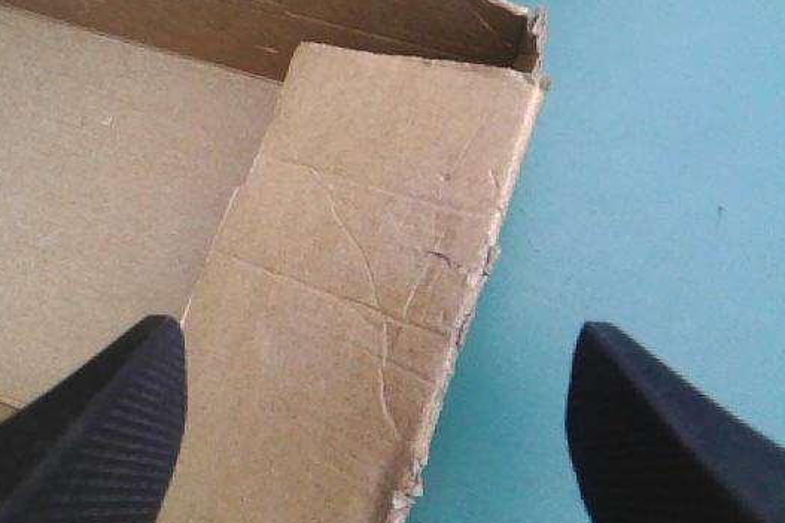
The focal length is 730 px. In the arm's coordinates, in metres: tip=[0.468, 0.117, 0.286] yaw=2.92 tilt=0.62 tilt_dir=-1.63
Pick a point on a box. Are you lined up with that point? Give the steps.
Box: pixel (219, 125)
Going straight down, the gripper lands at: (406, 369)
Gap right in the image ≈ -0.093 m
Gap up in the image ≈ 0.108 m
Image right, in the arm's axes = (cos(yaw), sin(yaw)) = (cos(2.92), sin(2.92)) = (-0.976, 0.220)
Image up, in the arm's axes = (-sin(yaw), cos(yaw)) = (-0.220, -0.976)
Move = gap right × image right + gap up × image up = -0.093 × (-0.976, 0.220) + 0.108 × (-0.220, -0.976) = (0.067, -0.126) m
Goal = tip + move = (0.468, 0.117) + (0.067, -0.126) = (0.535, -0.009) m
Length of the move = √(0.067² + (-0.126)²) = 0.143 m
Lined up (within 0.02 m)? 0.143 ≥ 0.02, so no
